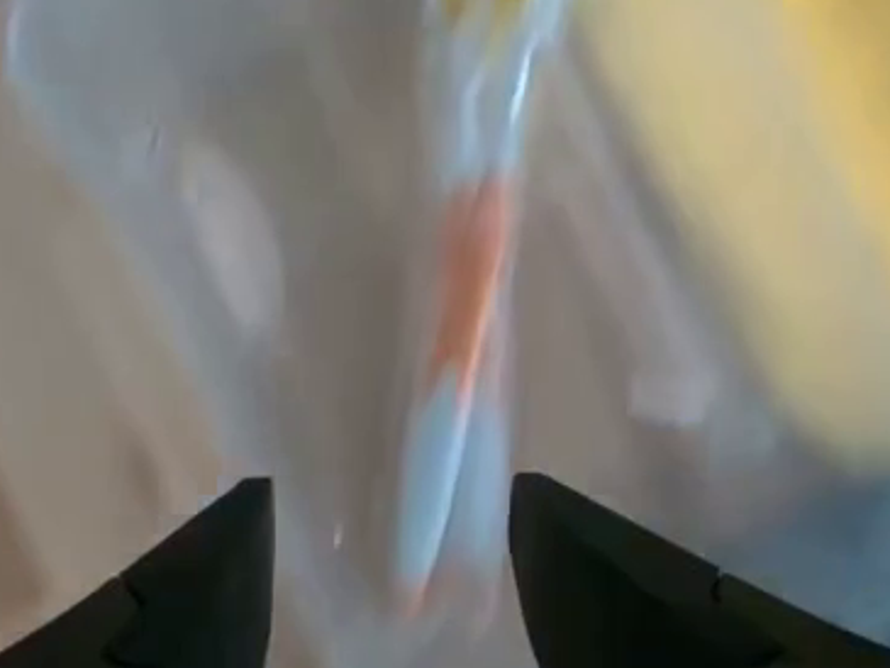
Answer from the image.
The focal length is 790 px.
Left or right of the claw is the orange-and-white toothbrush located at (x=457, y=393)?
A. left
B. right
B

What's the camera's distance to the orange-and-white toothbrush located at (x=457, y=393)?
A. 9.3in
B. 43.6in
C. 20.1in
D. 4.3in
A

